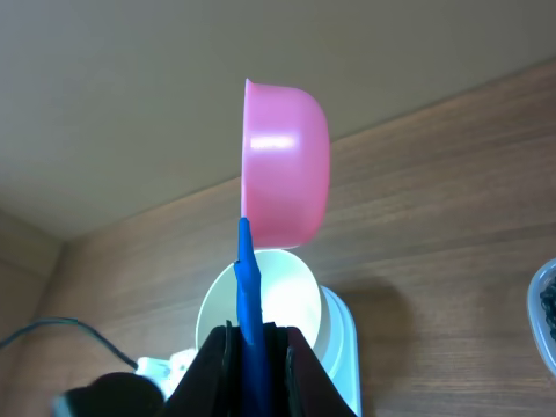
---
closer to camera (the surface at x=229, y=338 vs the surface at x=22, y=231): the surface at x=229, y=338
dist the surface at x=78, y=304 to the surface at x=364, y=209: 26.7 in
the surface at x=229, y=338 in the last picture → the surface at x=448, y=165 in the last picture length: 19.0 in
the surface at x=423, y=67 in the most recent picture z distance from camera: 20.2 in
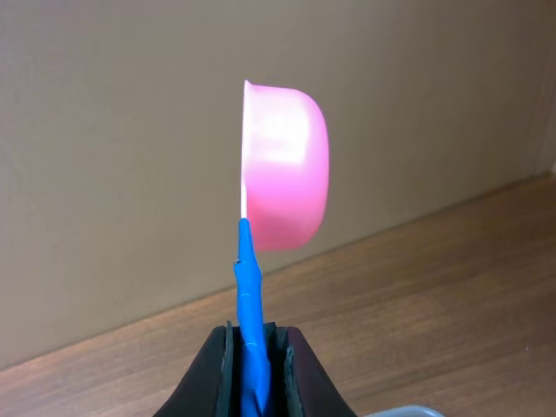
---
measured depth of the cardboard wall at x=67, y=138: 16.9 in
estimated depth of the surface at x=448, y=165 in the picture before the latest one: 19.6 in
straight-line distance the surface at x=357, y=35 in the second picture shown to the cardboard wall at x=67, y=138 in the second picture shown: 14.4 in
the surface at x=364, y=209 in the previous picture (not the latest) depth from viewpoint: 21.0 in
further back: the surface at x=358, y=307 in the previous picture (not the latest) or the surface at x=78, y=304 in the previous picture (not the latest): the surface at x=78, y=304 in the previous picture (not the latest)
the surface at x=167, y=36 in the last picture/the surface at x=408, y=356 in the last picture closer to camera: the surface at x=167, y=36 in the last picture
